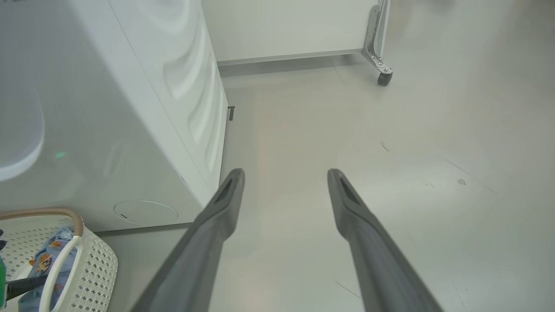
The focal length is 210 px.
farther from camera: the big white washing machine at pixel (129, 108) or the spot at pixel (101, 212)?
That would be the spot at pixel (101, 212).
